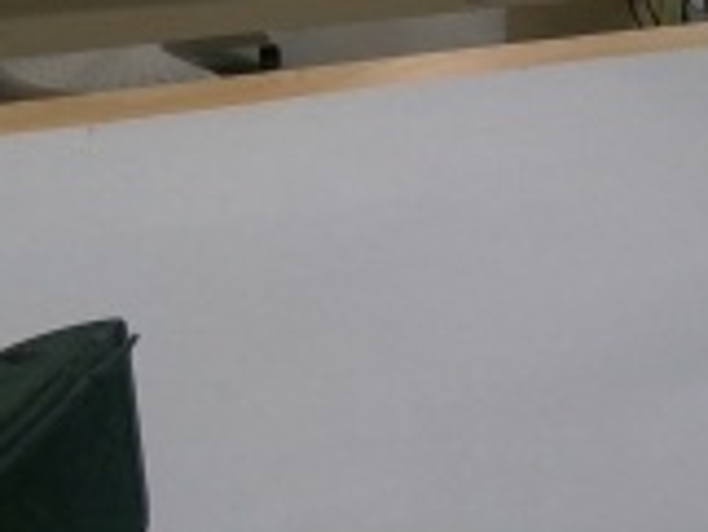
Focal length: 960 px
Compared to point (x=463, y=516), how much farther from the lens is point (x=415, y=323)? Answer: Approx. 7.0 centimetres
Compared to point (x=230, y=353), how much farther from the lens is point (x=244, y=160)? Answer: Approx. 11.5 centimetres
Compared to point (x=688, y=375), how much farther from the lens is point (x=178, y=279)? Answer: Approx. 5.8 centimetres
I'm wondering how far point (x=688, y=375) is from point (x=178, y=279). Answer: Approx. 16.4 centimetres
Camera distance of point (x=679, y=525)? Answer: Approx. 21.3 centimetres
Compute the norm of the vector from point (x=415, y=323) to point (x=463, y=516). Answer: Approx. 8.1 centimetres
Distance of point (x=244, y=160) relative to point (x=230, y=353)? Answer: Approx. 13.4 centimetres
